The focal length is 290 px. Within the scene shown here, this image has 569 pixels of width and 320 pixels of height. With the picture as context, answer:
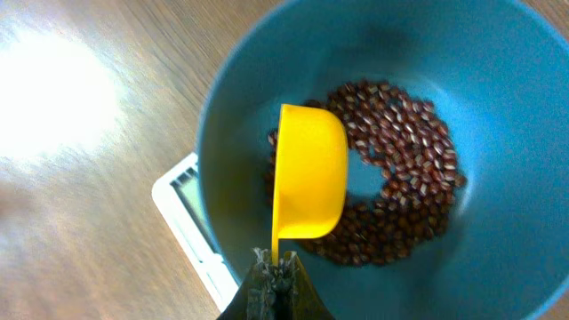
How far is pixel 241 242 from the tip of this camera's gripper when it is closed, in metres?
0.055

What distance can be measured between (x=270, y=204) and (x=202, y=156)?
0.215ft

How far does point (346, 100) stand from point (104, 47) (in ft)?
0.751

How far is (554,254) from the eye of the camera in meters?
0.118

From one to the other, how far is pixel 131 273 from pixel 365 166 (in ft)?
0.708

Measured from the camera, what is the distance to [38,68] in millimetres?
274

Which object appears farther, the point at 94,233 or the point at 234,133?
the point at 94,233

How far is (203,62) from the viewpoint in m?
0.248

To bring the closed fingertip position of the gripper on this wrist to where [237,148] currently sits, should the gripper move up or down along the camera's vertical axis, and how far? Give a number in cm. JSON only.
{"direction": "up", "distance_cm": 4.1}

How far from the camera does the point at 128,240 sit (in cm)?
24.9

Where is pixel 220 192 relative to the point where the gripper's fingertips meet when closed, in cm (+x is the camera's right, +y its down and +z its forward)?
(-3.1, -1.8, 5.3)

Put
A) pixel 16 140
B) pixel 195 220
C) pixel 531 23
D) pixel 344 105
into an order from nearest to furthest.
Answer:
1. pixel 531 23
2. pixel 344 105
3. pixel 195 220
4. pixel 16 140

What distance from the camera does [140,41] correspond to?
0.259 metres

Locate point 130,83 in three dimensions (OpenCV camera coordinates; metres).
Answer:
(-0.136, -0.069, 0.258)

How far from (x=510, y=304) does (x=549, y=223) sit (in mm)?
39

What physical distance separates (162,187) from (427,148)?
195 mm

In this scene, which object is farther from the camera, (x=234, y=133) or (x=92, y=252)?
(x=92, y=252)

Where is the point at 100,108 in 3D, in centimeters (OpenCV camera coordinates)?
(-16.6, -4.6, 26.1)

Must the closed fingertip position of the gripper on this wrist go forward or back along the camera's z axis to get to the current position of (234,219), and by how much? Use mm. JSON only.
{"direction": "forward", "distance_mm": 56}

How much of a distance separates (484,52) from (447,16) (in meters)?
0.026

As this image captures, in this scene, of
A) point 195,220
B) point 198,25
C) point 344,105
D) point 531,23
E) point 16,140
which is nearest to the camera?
point 531,23

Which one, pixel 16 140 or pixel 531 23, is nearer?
pixel 531 23

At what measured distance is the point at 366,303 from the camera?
156 millimetres

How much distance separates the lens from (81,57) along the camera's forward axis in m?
0.267

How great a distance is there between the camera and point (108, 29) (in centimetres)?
26.5

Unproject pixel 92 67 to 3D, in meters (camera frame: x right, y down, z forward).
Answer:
(-0.176, -0.086, 0.265)

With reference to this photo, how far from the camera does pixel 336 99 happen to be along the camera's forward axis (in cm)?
18.8
